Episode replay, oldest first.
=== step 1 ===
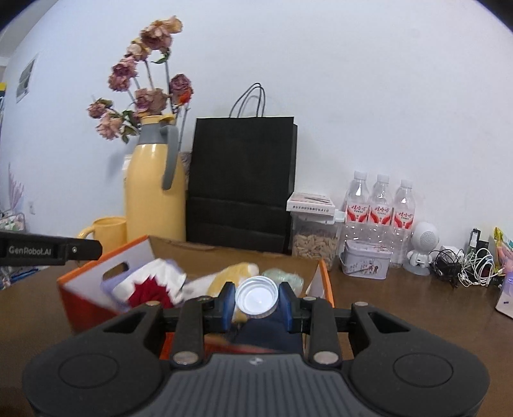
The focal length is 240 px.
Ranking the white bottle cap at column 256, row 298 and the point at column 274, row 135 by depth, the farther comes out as the point at column 274, row 135.
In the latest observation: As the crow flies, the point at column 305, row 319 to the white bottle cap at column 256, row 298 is 35 mm.
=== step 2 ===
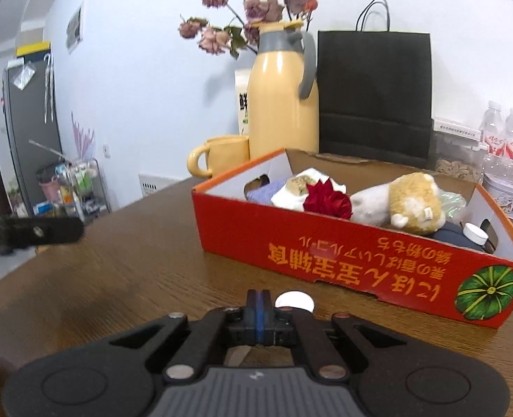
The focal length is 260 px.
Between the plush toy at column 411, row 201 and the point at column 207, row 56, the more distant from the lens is the point at column 207, row 56.
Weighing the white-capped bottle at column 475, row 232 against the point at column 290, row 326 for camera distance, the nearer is the point at column 290, row 326.
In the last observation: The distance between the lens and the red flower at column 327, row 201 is 227 mm.
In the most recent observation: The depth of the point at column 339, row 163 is 395 mm.
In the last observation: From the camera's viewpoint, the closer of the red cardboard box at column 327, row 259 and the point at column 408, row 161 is the red cardboard box at column 327, row 259.
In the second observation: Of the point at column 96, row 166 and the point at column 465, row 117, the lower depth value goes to the point at column 465, row 117.
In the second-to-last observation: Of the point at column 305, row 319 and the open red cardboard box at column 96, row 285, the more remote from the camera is the open red cardboard box at column 96, row 285.
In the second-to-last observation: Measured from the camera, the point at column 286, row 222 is 531 mm away.
